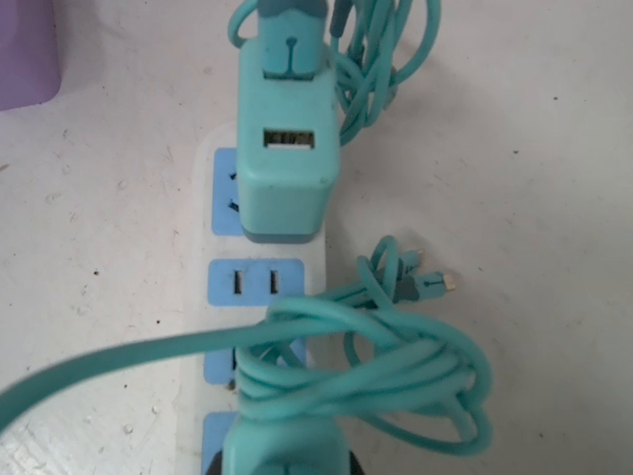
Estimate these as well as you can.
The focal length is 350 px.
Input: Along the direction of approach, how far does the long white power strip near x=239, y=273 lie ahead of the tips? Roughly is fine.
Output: Looks like 4 cm.
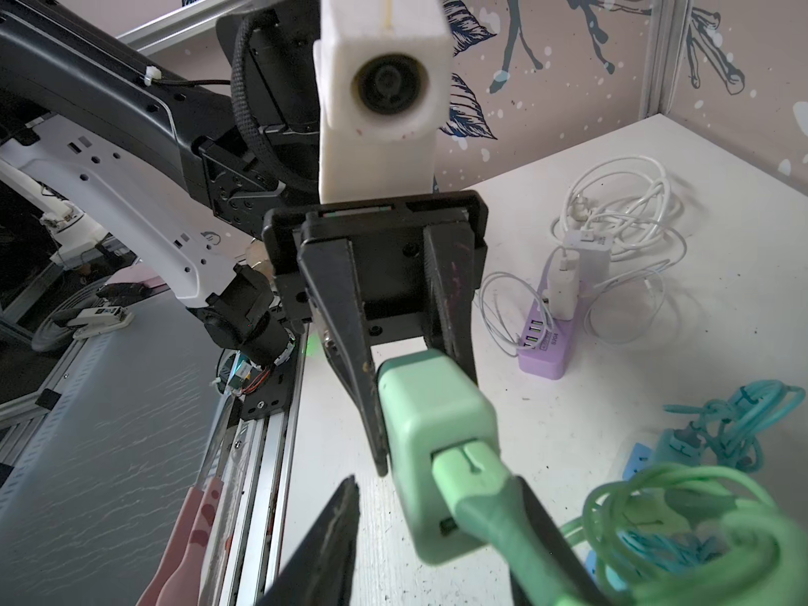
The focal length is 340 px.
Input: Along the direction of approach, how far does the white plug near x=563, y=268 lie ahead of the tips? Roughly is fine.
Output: Looks like 27 cm.
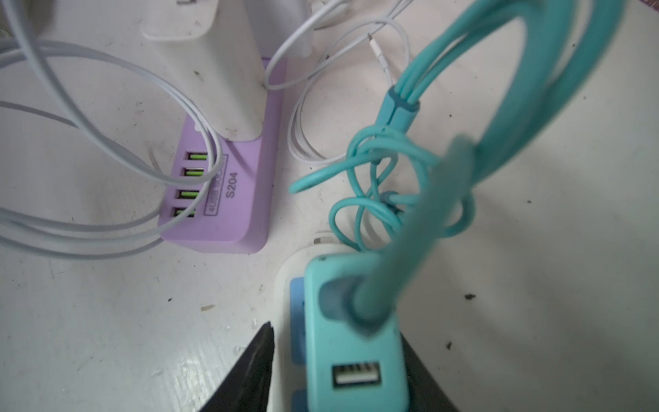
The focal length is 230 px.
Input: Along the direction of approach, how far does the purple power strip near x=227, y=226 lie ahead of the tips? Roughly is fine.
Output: Looks like 4 cm.
